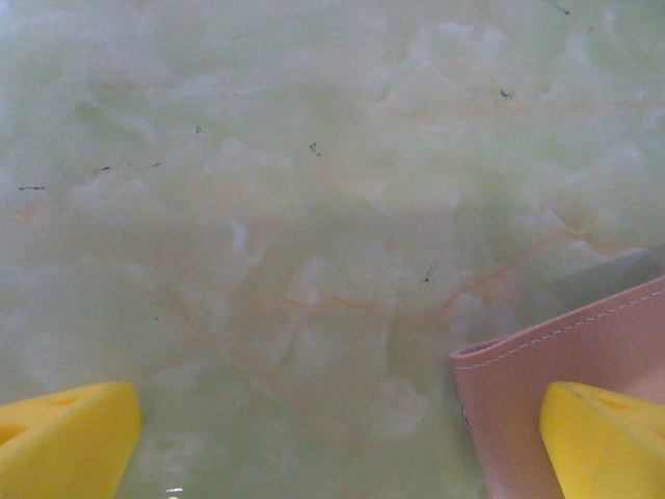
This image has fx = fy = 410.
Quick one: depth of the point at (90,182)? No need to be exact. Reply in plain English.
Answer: About 10 cm from the camera.
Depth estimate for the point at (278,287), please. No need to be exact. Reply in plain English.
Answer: Estimated at 10 cm.
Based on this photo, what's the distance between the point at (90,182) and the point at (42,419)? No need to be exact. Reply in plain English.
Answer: Just about 5 cm.
